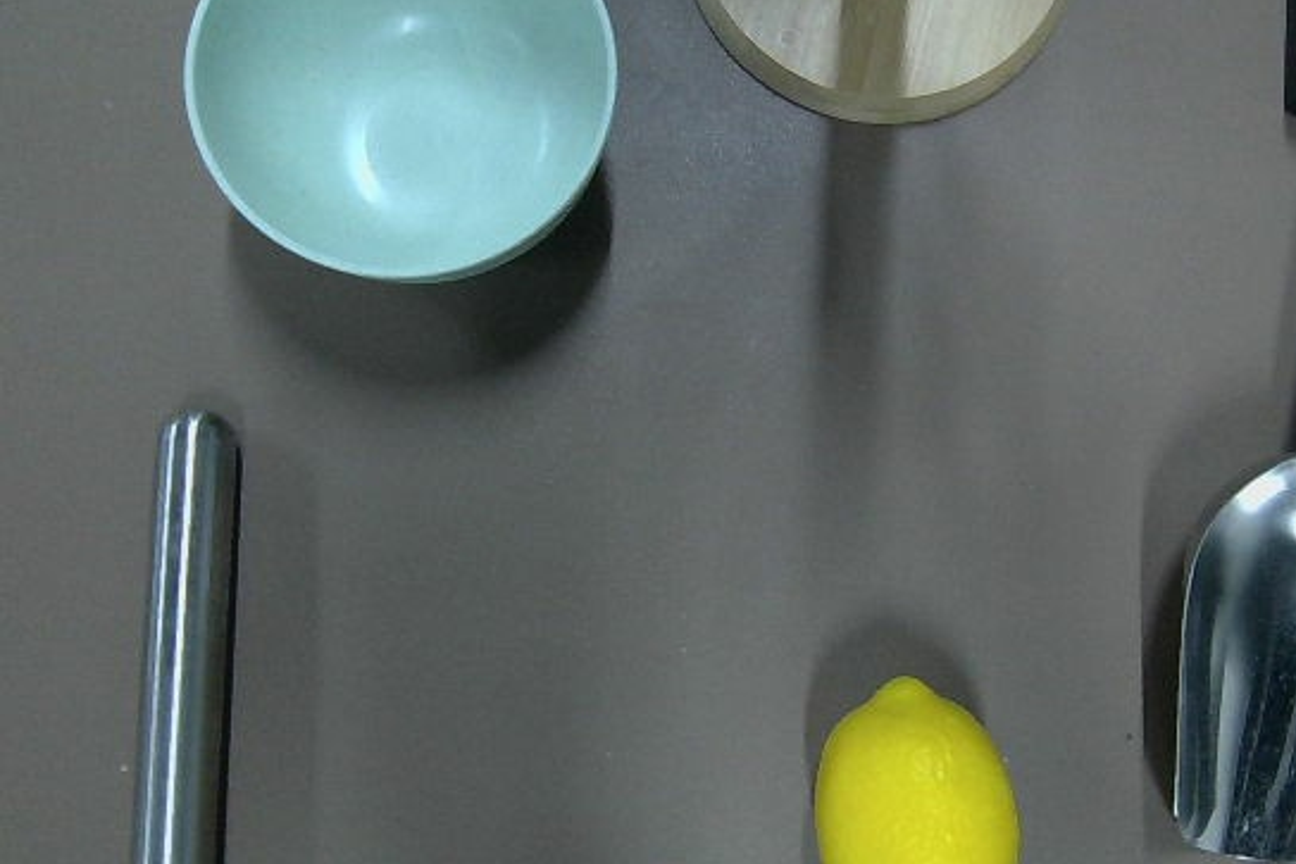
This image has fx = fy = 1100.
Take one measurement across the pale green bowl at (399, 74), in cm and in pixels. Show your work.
Actual size ≈ 13.2 cm
Edge pixels: (187, 97), (613, 97)
Size in the image = 613 − 187 = 426 px
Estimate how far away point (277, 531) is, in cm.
38.5
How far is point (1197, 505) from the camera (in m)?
0.407
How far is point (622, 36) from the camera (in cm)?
41.2
